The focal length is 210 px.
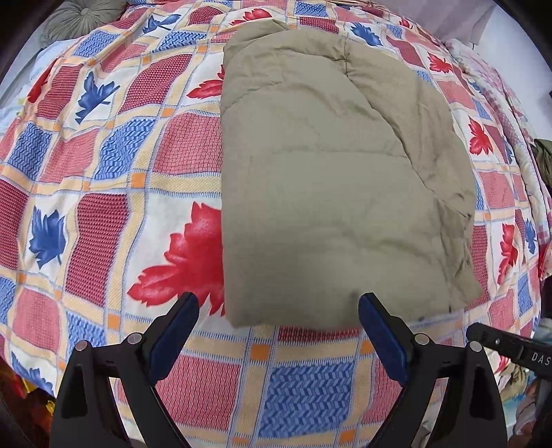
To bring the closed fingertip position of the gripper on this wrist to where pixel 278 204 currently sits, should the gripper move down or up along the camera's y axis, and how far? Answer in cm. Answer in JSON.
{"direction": "up", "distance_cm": 5.5}

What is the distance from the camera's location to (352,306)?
136 mm

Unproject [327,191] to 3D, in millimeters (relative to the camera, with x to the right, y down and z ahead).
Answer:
(33, -30, 137)

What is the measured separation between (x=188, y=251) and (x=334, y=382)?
21.2 cm

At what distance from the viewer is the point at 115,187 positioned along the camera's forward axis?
20.4 cm

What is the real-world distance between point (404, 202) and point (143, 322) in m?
0.27

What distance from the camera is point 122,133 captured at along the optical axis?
22.0cm

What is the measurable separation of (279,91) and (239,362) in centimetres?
25.3

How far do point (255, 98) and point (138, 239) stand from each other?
0.19m

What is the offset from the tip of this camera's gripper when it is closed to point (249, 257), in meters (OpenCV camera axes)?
(-0.019, -0.020, 0.013)

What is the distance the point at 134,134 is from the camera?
21.9 centimetres

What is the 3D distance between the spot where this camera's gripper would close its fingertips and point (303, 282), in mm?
19

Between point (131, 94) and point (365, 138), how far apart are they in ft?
1.20

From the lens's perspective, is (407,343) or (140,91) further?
(140,91)

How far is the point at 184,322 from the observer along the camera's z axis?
0.09m

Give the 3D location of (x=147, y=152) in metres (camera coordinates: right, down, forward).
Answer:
(-0.160, -0.102, 0.212)

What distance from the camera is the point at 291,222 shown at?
0.14m

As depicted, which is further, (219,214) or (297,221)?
(219,214)

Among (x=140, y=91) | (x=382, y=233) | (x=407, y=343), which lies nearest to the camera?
(x=407, y=343)

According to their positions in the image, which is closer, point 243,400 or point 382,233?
point 382,233

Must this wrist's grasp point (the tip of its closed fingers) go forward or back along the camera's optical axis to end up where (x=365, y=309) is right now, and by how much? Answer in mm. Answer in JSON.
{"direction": "back", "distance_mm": 28}

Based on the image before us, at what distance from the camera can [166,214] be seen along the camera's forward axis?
21.4cm

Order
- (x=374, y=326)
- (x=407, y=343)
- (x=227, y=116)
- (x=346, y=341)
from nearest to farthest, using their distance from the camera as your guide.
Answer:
(x=407, y=343) < (x=374, y=326) < (x=227, y=116) < (x=346, y=341)

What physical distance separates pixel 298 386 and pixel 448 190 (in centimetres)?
24.7

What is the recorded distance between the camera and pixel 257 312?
0.473ft

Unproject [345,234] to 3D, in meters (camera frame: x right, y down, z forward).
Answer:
(0.045, -0.001, 0.135)

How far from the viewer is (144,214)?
20.9cm
